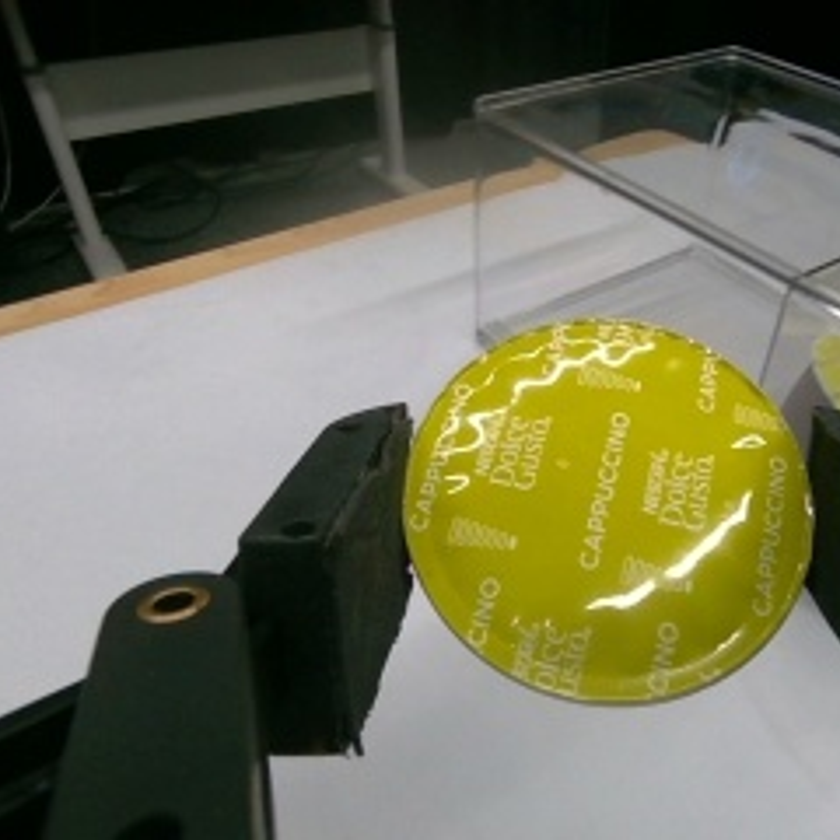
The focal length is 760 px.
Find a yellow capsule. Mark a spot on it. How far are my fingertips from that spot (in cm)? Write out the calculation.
Where the fingertips would meet: at (597, 470), depth ≈ 11.4 cm
Yellow capsule: at (607, 505), depth ≈ 9.2 cm
Ahead = object depth - fingertip depth = 9.2 - 11.4 = -2.2 cm
Right of the fingertips ≈ -0.1 cm
Down from the fingertips ≈ 0.3 cm
Straight-line distance = sqrt(ahead^2 + right^2 + down^2) = sqrt((-2.2)^2 + (-0.1)^2 + 0.3^2) = 2.2 cm
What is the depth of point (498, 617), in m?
0.089
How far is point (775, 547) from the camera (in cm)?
9.2
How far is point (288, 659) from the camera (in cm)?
7.4
